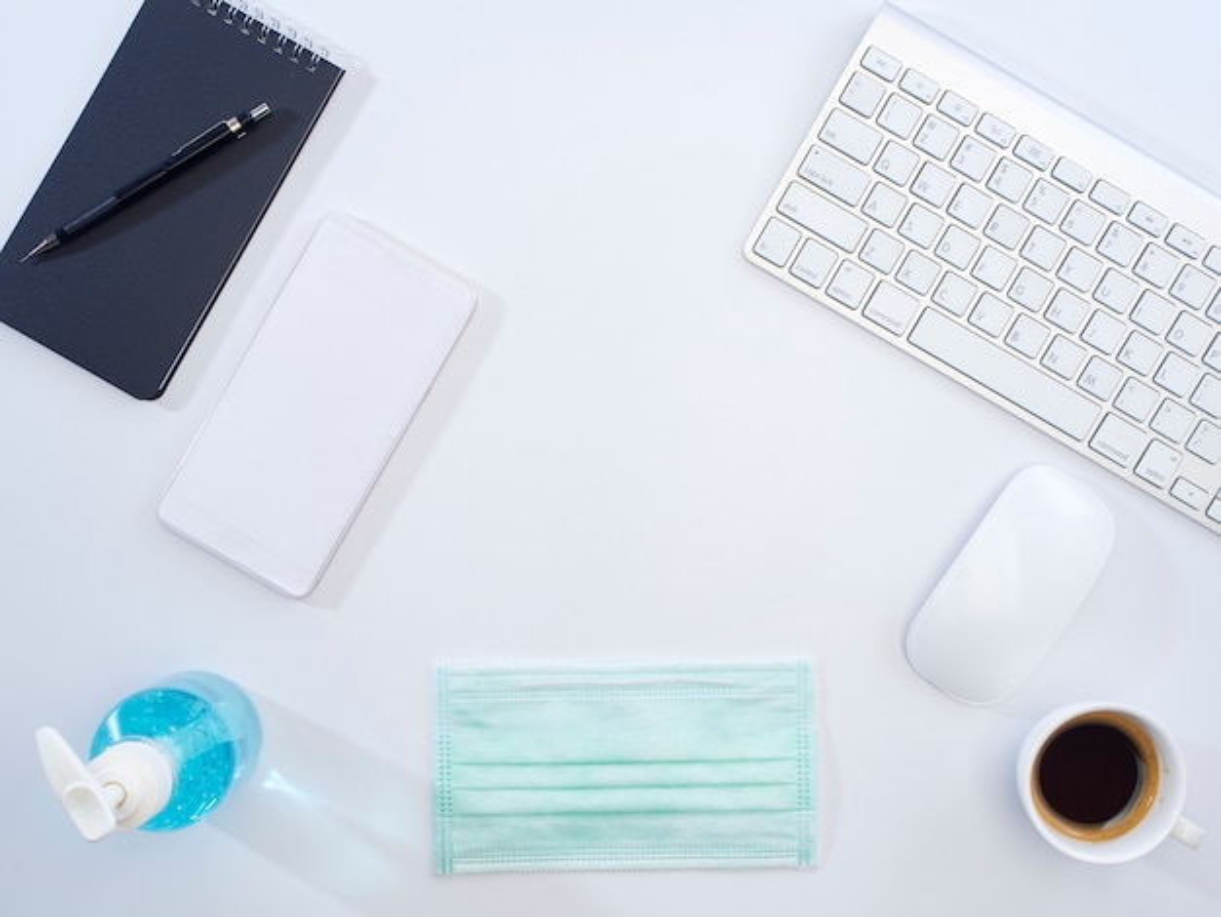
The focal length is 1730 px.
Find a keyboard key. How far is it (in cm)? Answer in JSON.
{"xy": [1005, 375], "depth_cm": 77.5}
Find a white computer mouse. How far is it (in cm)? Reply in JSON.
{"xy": [1011, 586], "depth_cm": 76.3}
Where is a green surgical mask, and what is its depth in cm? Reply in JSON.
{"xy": [625, 767], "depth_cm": 79.0}
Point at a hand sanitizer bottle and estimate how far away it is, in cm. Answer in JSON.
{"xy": [157, 757], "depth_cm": 73.6}
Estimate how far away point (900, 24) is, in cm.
76.3
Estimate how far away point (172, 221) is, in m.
0.78
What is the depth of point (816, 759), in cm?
79.5
